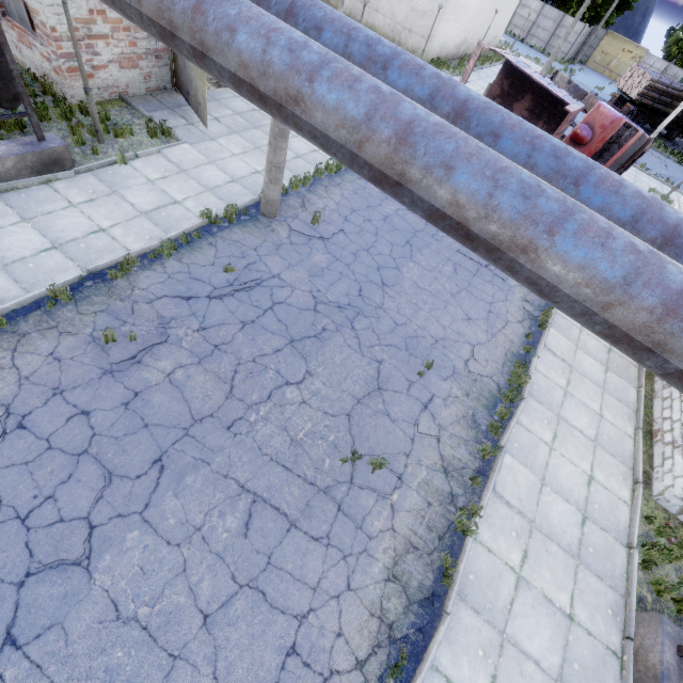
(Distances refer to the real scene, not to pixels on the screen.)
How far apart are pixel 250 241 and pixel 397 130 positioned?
7332mm

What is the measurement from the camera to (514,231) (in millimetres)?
2104

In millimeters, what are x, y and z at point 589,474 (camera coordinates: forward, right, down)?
(7727, 5614, 3006)

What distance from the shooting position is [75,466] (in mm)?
5109

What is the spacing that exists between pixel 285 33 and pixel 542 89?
20436mm

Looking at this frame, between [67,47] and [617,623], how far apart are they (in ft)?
59.4

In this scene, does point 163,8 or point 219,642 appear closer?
point 163,8

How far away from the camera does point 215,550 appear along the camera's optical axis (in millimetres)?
5016

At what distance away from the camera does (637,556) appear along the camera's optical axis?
673cm

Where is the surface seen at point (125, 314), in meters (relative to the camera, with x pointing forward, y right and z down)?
(6.72, -4.25, -0.54)

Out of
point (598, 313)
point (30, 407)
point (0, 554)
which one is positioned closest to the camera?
point (598, 313)

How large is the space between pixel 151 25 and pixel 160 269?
216 inches

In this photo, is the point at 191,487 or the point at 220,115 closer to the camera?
the point at 191,487

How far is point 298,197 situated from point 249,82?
8.47 meters

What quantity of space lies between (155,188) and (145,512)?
7.90m

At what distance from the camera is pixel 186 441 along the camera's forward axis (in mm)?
5742

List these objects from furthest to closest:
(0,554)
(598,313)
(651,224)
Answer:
(0,554) → (651,224) → (598,313)

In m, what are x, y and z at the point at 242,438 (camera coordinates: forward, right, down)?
(6.00, -1.73, 1.70)

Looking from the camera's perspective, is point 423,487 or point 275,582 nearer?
point 275,582

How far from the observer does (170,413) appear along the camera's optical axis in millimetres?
5922

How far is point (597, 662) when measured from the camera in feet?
18.4

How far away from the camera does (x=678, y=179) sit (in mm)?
24719

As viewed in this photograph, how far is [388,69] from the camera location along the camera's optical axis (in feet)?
9.66
